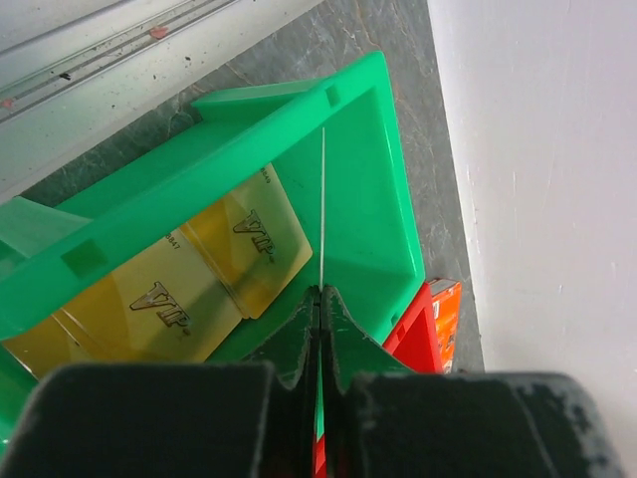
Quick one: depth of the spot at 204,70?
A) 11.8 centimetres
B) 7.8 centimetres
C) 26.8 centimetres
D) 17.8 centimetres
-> D
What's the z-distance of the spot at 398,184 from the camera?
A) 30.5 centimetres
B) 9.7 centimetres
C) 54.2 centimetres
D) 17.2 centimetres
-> D
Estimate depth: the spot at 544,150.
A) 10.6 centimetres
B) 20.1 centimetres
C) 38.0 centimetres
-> C
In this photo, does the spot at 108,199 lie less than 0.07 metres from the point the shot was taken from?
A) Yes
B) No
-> B
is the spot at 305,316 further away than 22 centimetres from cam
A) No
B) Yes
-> A
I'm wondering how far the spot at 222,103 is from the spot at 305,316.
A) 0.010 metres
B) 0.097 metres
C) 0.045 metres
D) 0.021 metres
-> B
